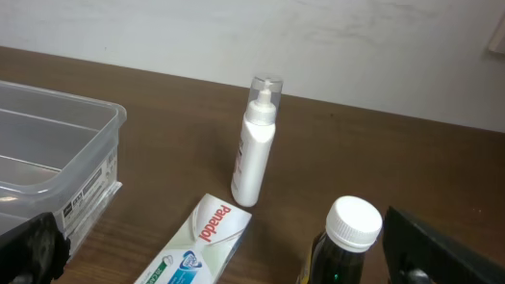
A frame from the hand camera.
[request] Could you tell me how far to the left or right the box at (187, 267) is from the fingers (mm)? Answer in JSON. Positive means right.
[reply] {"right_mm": -18}
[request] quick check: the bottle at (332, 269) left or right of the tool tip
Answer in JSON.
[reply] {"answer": "right"}
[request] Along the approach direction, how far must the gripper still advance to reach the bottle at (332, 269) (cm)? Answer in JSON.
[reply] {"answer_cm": 6.7}
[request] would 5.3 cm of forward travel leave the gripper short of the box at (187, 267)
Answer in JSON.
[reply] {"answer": true}
